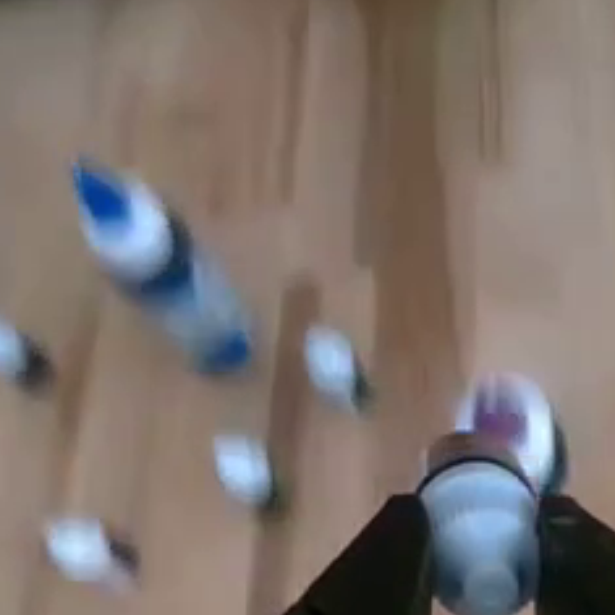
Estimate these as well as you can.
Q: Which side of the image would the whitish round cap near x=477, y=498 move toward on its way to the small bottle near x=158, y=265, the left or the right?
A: left
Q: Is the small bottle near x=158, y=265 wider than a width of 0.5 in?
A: yep
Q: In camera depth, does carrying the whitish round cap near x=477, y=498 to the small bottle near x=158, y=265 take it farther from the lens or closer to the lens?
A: farther
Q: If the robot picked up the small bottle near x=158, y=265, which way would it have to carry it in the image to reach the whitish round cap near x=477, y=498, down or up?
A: down
